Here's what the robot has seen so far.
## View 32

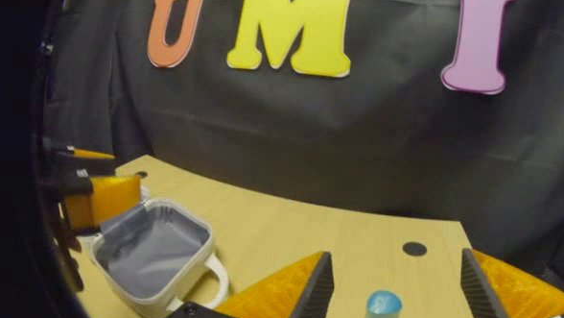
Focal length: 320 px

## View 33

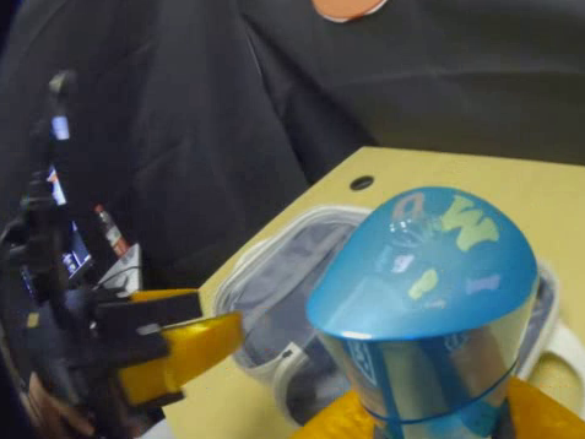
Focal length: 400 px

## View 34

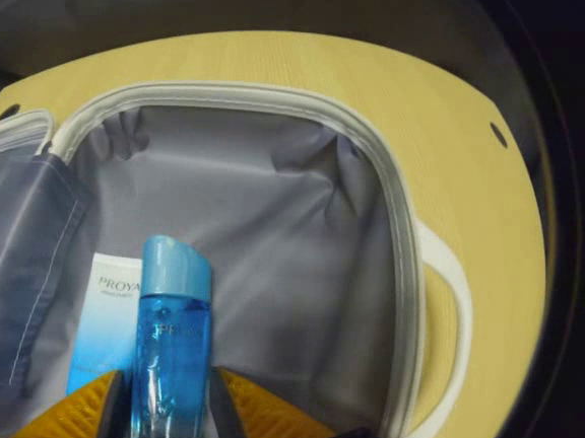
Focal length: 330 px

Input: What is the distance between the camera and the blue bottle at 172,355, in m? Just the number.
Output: 0.133
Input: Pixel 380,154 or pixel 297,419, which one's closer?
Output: pixel 297,419
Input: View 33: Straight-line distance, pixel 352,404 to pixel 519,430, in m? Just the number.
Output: 0.051
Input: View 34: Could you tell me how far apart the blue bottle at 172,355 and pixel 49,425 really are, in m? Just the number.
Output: 0.071
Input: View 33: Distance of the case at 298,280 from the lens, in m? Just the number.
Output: 0.560
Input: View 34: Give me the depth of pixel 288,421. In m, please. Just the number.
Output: 0.093
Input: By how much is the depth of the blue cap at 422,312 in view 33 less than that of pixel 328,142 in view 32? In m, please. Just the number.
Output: 0.707
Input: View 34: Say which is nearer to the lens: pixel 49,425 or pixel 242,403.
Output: pixel 49,425
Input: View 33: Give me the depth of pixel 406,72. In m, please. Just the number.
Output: 0.686
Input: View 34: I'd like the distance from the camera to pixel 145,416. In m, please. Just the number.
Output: 0.113
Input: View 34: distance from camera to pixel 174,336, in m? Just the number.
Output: 0.138
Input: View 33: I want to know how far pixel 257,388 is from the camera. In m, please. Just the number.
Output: 0.487
